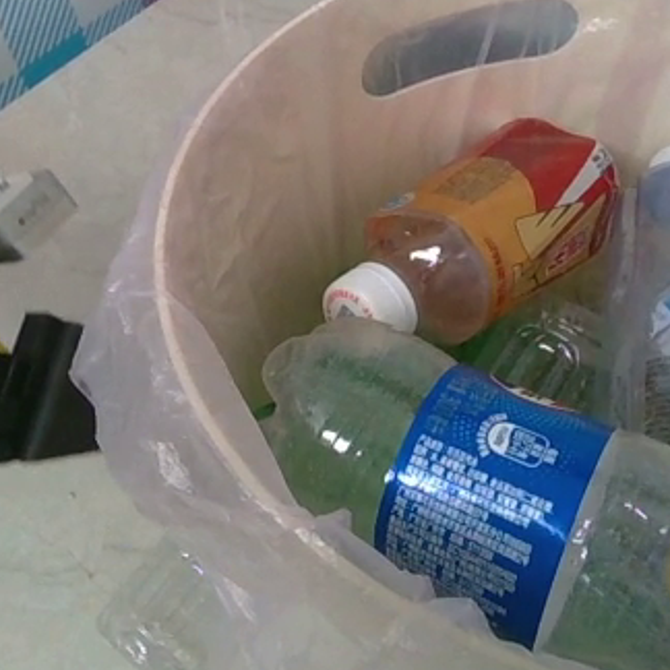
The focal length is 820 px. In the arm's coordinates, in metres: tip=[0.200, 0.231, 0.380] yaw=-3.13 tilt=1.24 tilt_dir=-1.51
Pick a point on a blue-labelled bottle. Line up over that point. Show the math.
Blue-labelled bottle: at (513, 493)
Spot straight below the gripper: below the image
Offset right in the image ≈ 0.044 m
Offset up in the image ≈ 0.044 m
Image right, in the arm's axes = (cos(yaw), sin(yaw)) = (cos(-3.13), sin(-3.13)) = (-1.000, -0.012)
Image up, in the arm's axes = (-sin(yaw), cos(yaw)) = (0.012, -1.000)
Move = offset right × image right + offset up × image up = 0.044 × (-1.000, -0.012) + 0.044 × (0.012, -1.000) = (-0.043, -0.045) m
Goal = tip + move = (0.200, 0.231) + (-0.043, -0.045) = (0.157, 0.186) m
Distance to move = √((-0.043)² + (-0.045)²) = 0.062 m
Lined up before moving (within 0.02 m)? 0.062 ≥ 0.02, so no
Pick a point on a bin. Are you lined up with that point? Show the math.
Bin: at (226, 172)
Spot straight below the gripper: below the image
Offset right in the image ≈ -0.025 m
Offset up in the image ≈ 0.168 m
Image right, in the arm's axes = (cos(yaw), sin(yaw)) = (cos(-3.13), sin(-3.13)) = (-1.000, -0.012)
Image up, in the arm's axes = (-sin(yaw), cos(yaw)) = (0.012, -1.000)
Move = offset right × image right + offset up × image up = -0.025 × (-1.000, -0.012) + 0.168 × (0.012, -1.000) = (0.027, -0.168) m
Goal = tip + move = (0.200, 0.231) + (0.027, -0.168) = (0.227, 0.063) m
Distance to move = √(0.027² + (-0.168)²) = 0.170 m
Lined up (within 0.02 m)? 0.170 ≥ 0.02, so no
